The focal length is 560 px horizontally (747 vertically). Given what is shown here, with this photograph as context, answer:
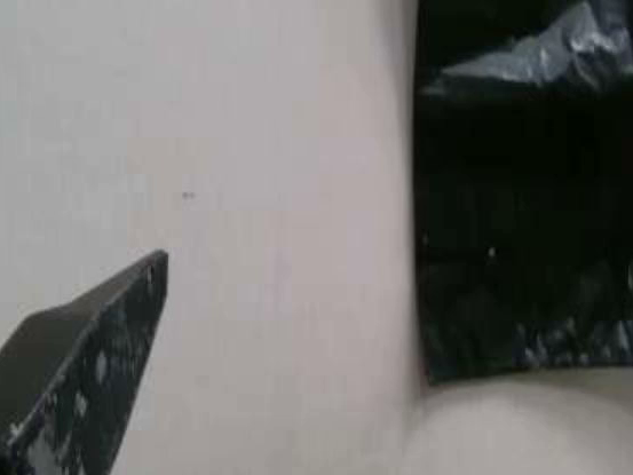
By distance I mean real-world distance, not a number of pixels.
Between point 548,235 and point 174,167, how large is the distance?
263mm

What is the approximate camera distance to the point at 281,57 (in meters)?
0.38

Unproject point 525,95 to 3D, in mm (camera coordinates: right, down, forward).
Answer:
(142, -72, 371)

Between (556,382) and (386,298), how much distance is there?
0.468 ft

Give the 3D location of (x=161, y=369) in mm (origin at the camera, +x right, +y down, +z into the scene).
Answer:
(-108, 70, 399)

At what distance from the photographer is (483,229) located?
0.39 meters

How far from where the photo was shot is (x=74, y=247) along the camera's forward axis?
1.275ft

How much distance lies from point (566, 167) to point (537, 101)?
0.135 feet

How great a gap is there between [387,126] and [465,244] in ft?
0.27

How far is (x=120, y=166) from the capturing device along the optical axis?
38.5cm

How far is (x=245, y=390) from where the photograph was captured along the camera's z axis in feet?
1.32

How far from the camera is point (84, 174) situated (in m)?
0.38

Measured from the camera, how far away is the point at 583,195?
1.251 ft

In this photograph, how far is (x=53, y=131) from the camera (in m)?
0.38

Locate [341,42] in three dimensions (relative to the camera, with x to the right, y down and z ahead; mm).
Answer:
(18, -99, 382)

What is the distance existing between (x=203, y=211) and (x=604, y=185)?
0.913 ft

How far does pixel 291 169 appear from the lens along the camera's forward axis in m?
0.39

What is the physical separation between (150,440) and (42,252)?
0.400 feet
